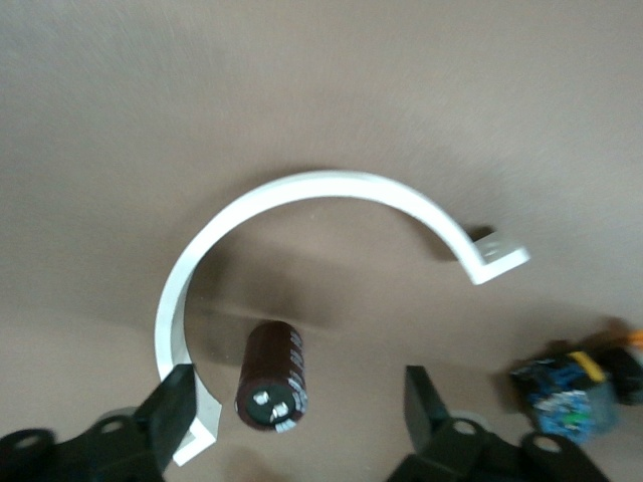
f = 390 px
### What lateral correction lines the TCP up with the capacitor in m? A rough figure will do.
0.01 left

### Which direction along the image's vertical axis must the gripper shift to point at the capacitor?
up

